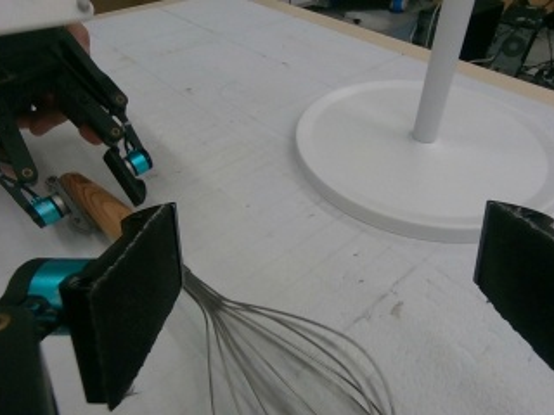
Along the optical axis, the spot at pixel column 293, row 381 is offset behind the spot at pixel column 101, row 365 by 110 mm.
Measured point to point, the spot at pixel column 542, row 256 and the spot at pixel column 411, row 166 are 200 mm apart.
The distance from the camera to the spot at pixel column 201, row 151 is 312 mm.
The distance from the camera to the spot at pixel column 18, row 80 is 219 mm.
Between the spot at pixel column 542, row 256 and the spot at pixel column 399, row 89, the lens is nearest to the spot at pixel column 542, row 256.
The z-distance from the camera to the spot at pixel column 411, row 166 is 268 mm.
